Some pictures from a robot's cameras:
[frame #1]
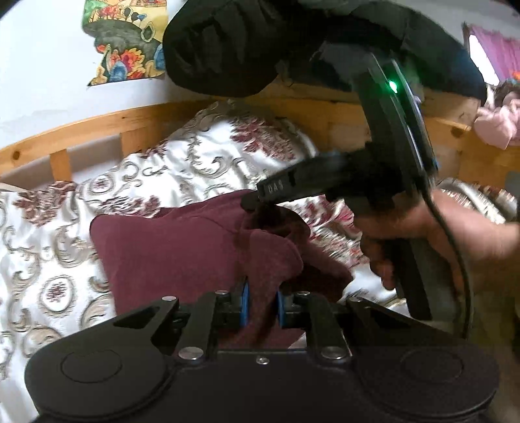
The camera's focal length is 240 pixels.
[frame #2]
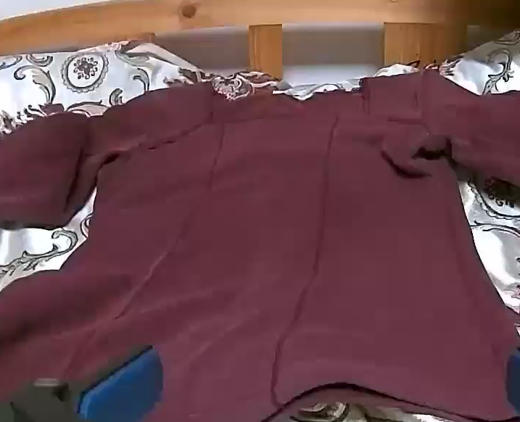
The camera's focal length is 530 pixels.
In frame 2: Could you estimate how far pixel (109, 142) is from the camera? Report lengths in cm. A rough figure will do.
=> 60 centimeters.
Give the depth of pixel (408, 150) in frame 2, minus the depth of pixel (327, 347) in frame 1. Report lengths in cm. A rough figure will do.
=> 43 centimeters.
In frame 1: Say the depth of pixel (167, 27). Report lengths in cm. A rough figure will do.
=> 34 centimeters.
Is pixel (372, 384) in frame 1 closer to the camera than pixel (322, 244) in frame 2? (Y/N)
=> Y.
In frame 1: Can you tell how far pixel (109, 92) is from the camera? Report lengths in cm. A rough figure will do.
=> 47 centimeters.
